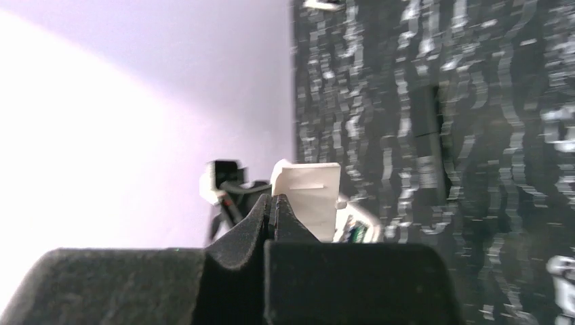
Answer this for the image: point (322,179) closer to the camera than point (155,175)?
yes
What's the camera depth reading for point (485,231)? (Unit: cm) A rough figure will do.
32 centimeters
What's the camera's distance to point (121,22)? (Unit: cm) A rough figure will do.
62 centimeters
Give the 3D distance separating point (322,179) and point (95,17). (Unit: cm) A rough figure will do.
69 centimeters
Is point (490,289) farther from the camera than point (95,17), or is it the other way around?
point (95,17)
What distance separates point (485,231) from point (490,289)? (Unit: cm) A rough figure will do.
6 centimeters
Determine whether point (370,80) is located at a distance greater than 26 centimeters from the camera.
yes
Let me check the distance from point (121,22) to point (155,175). (Unit: cm) A rough figure will do.
34 centimeters
